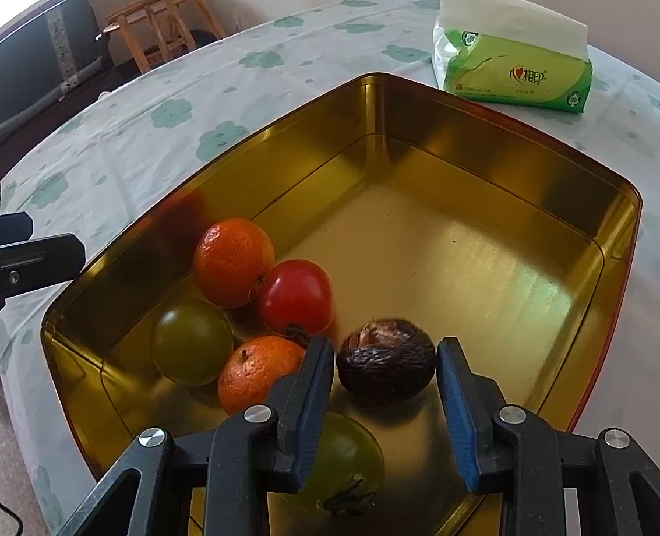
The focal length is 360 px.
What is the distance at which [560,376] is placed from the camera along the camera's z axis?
0.414ft

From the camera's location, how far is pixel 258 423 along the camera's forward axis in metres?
0.077

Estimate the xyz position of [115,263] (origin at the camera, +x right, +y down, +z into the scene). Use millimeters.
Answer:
(-99, -1, 143)

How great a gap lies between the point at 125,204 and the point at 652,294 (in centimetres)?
34.8

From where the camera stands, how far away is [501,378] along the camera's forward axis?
0.439 ft

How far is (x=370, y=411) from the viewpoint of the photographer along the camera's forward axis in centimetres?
13.6

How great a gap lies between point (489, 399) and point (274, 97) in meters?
0.294

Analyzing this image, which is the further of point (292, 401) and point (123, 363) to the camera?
point (123, 363)

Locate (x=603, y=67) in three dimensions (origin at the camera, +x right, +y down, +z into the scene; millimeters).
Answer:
(335, -255, 301)

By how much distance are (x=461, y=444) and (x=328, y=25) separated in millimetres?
499

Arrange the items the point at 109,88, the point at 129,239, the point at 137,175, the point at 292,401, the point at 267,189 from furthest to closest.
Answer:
the point at 109,88 > the point at 137,175 > the point at 267,189 > the point at 129,239 > the point at 292,401

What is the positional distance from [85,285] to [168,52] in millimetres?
1329

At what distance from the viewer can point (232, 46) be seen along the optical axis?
401mm

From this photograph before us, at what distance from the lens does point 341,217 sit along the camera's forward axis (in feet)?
0.642

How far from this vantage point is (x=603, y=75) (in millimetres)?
288

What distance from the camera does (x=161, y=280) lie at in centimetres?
17.1

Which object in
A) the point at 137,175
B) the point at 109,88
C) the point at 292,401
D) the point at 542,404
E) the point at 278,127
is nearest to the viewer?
the point at 292,401

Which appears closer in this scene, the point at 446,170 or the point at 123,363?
the point at 123,363

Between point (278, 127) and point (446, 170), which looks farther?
point (446, 170)

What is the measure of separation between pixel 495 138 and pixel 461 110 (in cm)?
2.5

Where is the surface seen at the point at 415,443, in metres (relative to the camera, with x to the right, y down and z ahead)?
(0.031, 0.069, 0.125)

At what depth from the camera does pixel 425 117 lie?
0.196 m

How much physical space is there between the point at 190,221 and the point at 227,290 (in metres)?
0.046
